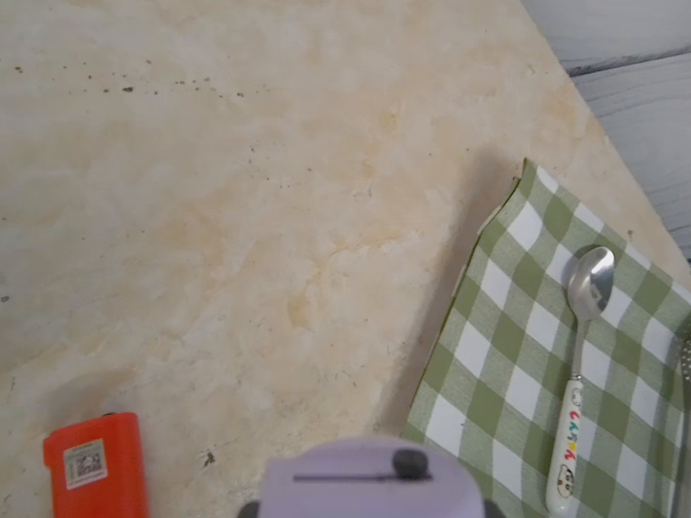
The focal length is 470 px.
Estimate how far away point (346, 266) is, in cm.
30.0
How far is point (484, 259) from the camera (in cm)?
31.1
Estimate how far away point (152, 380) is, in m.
0.239
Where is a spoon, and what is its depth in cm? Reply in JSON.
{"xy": [589, 284], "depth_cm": 33.0}
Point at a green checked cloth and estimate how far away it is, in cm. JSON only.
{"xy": [486, 401], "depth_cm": 28.7}
